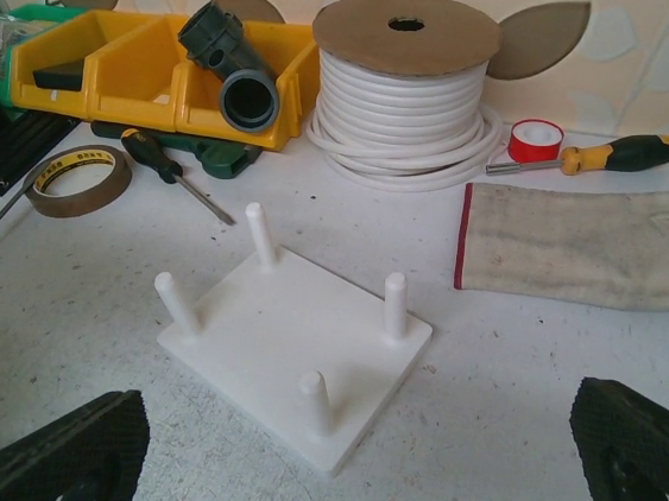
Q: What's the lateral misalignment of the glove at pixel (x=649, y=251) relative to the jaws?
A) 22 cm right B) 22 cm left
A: A
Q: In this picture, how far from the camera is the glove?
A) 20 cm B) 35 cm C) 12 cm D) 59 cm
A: B
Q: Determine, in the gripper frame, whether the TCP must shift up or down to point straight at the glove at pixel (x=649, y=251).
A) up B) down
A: B
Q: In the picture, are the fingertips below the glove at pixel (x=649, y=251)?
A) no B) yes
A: B
